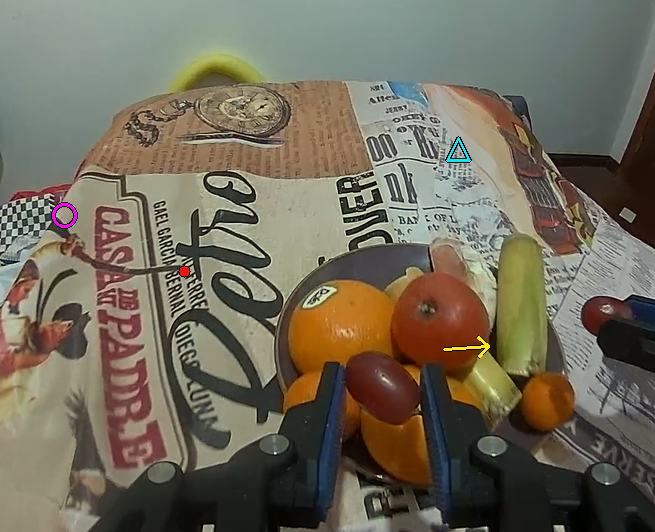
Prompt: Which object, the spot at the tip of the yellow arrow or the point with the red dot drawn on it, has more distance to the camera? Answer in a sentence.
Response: Seen from the camera, of the spot at the tip of the yellow arrow and the point with the red dot drawn on it the further one is the point with the red dot drawn on it.

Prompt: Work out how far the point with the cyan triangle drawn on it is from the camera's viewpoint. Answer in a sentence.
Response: Measured from the camera, the point with the cyan triangle drawn on it is 42.6 cm away.

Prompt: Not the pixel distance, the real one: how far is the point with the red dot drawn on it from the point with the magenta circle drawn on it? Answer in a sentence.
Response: The segment joining the point with the red dot drawn on it and the point with the magenta circle drawn on it has a length of 13.6 cm.

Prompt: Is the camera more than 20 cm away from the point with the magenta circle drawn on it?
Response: Yes

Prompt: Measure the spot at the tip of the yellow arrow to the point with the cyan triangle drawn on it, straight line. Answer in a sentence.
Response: distance from the spot at the tip of the yellow arrow to the point with the cyan triangle drawn on it is roughly 28.3 cm

